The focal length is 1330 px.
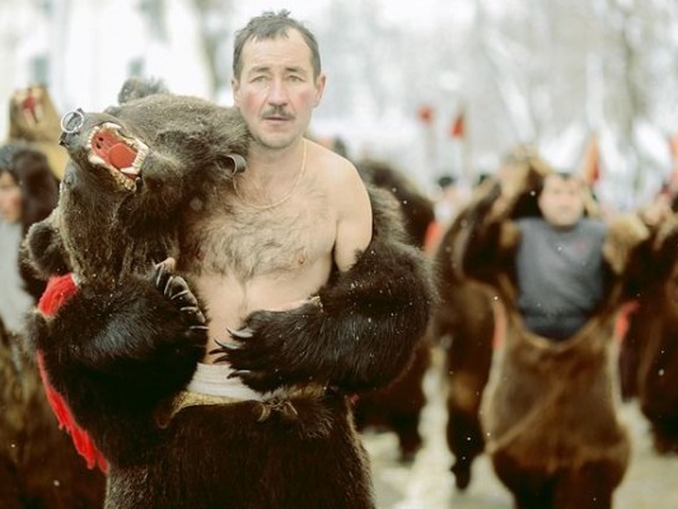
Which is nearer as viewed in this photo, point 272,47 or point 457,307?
point 272,47

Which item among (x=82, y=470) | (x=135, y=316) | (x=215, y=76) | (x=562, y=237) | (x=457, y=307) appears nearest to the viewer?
(x=135, y=316)

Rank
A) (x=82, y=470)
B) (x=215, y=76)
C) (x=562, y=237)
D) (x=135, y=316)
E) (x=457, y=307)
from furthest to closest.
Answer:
(x=215, y=76)
(x=457, y=307)
(x=562, y=237)
(x=82, y=470)
(x=135, y=316)

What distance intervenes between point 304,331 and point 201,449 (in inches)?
16.8

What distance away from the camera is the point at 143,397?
139 inches

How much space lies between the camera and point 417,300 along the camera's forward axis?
3.68 metres

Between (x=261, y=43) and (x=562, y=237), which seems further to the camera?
(x=562, y=237)

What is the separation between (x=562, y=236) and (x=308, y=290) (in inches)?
131

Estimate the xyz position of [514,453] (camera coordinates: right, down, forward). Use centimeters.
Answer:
(90, 102, 681)

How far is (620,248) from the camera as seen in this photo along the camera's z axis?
6637 mm

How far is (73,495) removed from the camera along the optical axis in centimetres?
576

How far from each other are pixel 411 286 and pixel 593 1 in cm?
3112

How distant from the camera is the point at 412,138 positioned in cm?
5806

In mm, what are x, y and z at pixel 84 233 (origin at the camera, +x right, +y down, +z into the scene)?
(-669, -55, 3506)

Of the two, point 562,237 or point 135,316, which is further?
point 562,237

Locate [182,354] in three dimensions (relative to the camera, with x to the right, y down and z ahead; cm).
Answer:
(-41, 26, 346)

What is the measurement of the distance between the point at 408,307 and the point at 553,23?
36694mm

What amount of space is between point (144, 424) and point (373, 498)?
27.8 inches

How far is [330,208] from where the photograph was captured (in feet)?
12.2

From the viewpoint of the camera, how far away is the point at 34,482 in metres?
5.87

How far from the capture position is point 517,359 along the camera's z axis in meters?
6.91

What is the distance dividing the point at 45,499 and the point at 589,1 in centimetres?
3060

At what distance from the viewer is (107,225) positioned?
3.47 metres
